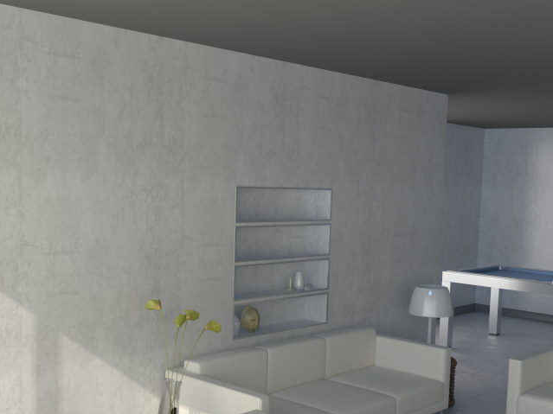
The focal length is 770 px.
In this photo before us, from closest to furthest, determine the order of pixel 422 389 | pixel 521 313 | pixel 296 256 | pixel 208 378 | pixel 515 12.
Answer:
pixel 515 12 < pixel 208 378 < pixel 422 389 < pixel 296 256 < pixel 521 313

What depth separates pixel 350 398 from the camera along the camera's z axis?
4720mm

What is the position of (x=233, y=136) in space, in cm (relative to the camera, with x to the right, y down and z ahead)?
(-27, -44, 484)

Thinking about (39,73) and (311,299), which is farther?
(311,299)

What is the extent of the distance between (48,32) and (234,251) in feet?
5.62

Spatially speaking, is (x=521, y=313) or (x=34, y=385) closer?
(x=34, y=385)

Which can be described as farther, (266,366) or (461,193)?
(461,193)

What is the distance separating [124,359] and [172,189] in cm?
101

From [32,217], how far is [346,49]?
6.57ft

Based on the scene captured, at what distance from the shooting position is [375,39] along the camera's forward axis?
418 centimetres

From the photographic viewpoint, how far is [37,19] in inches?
153

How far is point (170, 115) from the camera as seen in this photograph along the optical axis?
177 inches

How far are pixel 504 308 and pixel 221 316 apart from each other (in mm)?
6275

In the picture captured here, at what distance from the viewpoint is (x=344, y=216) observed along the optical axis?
565cm

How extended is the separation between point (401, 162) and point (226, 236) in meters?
1.93

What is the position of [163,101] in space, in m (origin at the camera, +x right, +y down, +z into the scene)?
(-0.63, -0.59, 4.45)

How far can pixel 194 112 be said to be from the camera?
4606 mm

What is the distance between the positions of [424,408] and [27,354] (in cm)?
261

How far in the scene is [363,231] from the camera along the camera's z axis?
583 cm

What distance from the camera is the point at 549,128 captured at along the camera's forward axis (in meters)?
9.65

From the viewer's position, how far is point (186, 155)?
15.0ft

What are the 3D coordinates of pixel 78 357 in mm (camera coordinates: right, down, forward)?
(-1053, 803, 4116)

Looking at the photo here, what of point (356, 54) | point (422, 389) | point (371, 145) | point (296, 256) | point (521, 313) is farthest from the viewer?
point (521, 313)
